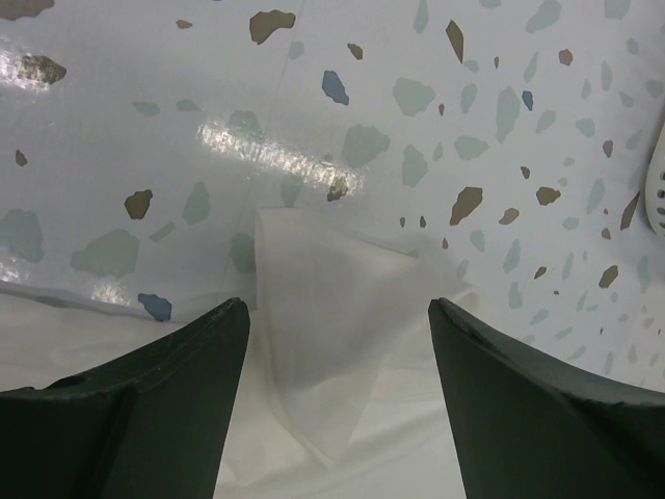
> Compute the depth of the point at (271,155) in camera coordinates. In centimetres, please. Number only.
16.9
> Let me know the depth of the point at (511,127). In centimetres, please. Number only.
21.3
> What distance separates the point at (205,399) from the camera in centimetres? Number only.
10.2
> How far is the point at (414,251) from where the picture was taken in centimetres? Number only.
21.0
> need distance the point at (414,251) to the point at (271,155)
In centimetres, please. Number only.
8.7
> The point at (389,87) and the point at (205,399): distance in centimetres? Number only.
14.7
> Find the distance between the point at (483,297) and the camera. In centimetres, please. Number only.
23.7
